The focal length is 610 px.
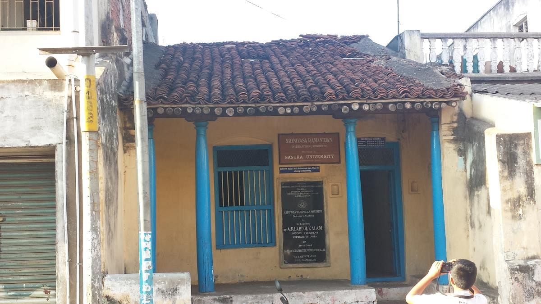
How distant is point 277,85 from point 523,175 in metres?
3.52

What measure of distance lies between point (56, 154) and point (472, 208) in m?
5.74

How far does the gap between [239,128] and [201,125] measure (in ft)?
5.35

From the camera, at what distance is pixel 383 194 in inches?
430

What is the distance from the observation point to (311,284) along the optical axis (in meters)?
9.45

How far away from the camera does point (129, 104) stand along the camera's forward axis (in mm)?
8086

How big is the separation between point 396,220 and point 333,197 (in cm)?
118

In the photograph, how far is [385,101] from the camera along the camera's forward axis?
27.3ft

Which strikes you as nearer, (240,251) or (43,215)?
(43,215)

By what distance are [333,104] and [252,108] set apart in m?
1.11

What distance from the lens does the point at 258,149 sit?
10.4 m

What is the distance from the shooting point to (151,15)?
13.5 metres

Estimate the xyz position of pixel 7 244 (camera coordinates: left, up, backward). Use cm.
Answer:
(312, -110, -722)

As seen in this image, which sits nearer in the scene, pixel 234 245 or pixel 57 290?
pixel 57 290

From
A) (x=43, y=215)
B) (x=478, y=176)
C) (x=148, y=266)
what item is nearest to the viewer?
(x=148, y=266)

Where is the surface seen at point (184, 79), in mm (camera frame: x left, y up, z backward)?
(1263, 1060, -8938)

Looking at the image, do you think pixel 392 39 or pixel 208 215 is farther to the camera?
pixel 392 39

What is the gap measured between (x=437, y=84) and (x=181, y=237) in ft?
15.5

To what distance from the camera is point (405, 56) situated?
10703 mm

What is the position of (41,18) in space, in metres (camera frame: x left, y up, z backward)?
(3.01, 1.75, -7.98)

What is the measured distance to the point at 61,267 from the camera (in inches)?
269

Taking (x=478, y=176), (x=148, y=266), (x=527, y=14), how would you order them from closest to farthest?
(x=148, y=266) → (x=478, y=176) → (x=527, y=14)

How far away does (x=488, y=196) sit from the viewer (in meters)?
8.34
